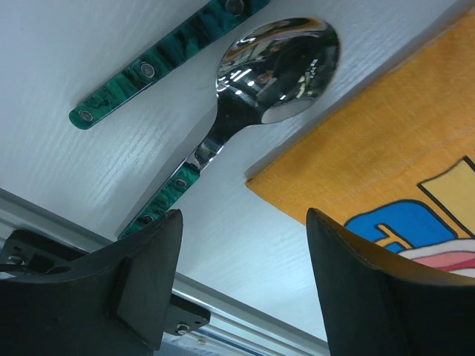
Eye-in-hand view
> Tell me which way, left or right, the TCP should go for the spoon at <274, 72>.
A: right
B: left
A
> Tell me how much farther the gripper must advance to line up with the spoon at <274, 72>.
A: 0.6 centimetres
B: 1.3 centimetres
C: 2.9 centimetres
D: 6.3 centimetres
C
> Lateral shift needed to align the end effector with the cloth at <387, 167>?
A: right: 7.7 centimetres
B: left: 7.7 centimetres
A
> how far forward must the claw go to be level with the cloth at <387, 167>
A: 2.4 centimetres
B: 9.8 centimetres
C: 4.9 centimetres
D: 19.8 centimetres
A
